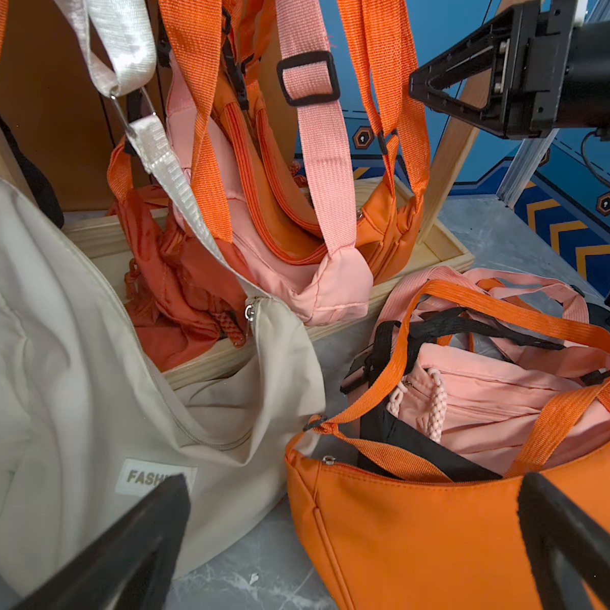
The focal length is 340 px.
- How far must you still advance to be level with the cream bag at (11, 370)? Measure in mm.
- 137 millimeters.
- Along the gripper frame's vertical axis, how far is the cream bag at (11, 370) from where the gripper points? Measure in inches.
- Down 2.6 inches.
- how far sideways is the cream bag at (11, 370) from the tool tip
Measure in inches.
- Left 9.8 inches.
